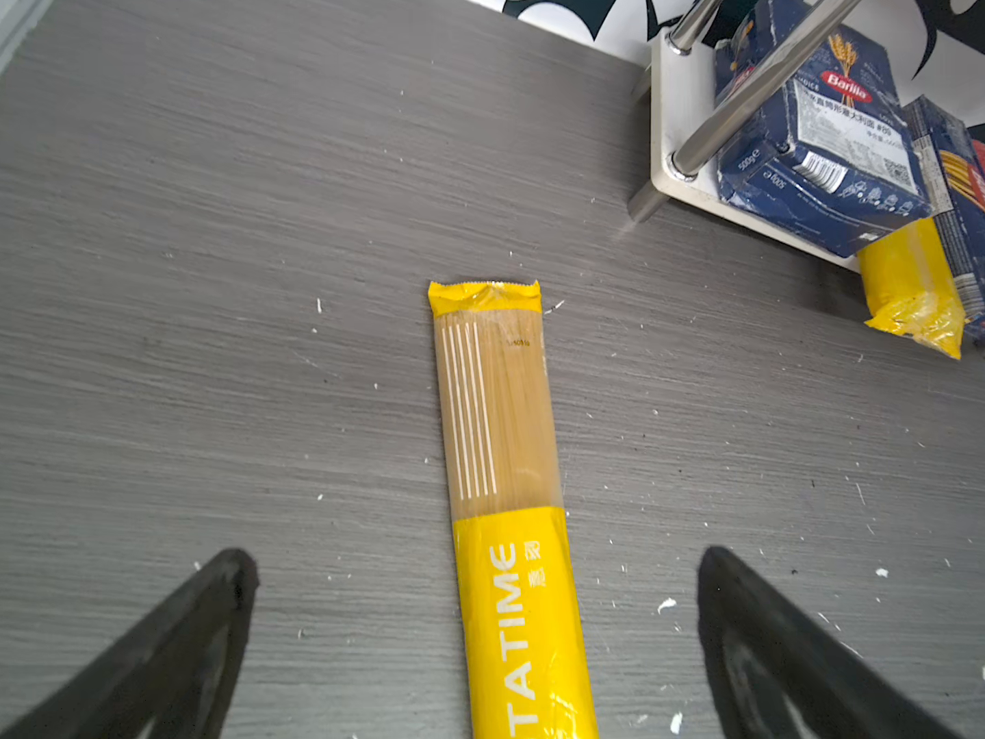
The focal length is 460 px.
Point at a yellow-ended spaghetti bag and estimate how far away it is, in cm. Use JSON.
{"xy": [528, 668], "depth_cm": 24.3}
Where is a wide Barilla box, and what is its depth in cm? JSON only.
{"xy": [815, 166], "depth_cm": 34.4}
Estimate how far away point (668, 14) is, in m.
0.541
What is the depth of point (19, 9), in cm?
40.5
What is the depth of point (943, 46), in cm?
55.2
